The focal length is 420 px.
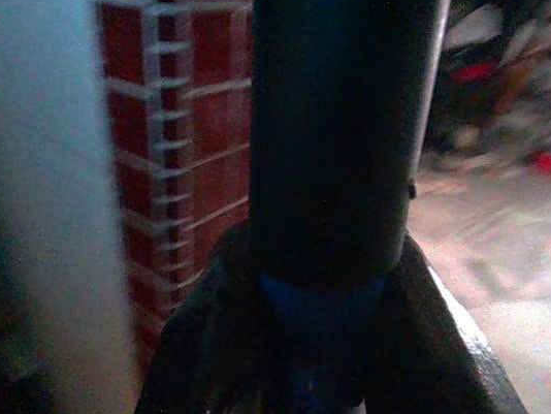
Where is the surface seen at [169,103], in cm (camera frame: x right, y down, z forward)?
(-6.1, -6.0, 24.3)

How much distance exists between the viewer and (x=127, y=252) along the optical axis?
1.076ft

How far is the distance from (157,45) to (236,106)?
7.3 centimetres

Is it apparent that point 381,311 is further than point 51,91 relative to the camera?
No

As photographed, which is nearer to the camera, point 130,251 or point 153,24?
point 153,24

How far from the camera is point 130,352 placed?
1.331 ft

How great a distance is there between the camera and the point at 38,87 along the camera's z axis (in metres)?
0.324

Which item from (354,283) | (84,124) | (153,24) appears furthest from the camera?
(84,124)

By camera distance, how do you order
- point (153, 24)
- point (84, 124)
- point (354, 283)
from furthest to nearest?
point (84, 124) > point (153, 24) > point (354, 283)

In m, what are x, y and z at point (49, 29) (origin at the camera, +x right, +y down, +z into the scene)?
(-0.152, -0.119, 0.280)

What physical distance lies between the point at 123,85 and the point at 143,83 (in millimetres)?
21

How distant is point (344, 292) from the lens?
6.2 cm

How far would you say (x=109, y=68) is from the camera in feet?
0.832

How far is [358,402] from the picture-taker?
77 millimetres

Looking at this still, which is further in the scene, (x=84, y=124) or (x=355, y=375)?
(x=84, y=124)

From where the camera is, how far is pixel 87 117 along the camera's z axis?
0.293 meters

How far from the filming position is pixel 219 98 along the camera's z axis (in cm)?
26.7

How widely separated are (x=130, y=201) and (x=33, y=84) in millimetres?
131

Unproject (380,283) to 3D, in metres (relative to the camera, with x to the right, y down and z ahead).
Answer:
(0.016, 0.012, 0.066)

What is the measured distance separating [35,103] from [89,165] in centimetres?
7.9

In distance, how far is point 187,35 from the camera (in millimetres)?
226

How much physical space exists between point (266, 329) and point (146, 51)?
8.02 inches

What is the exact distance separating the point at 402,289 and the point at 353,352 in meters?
0.013
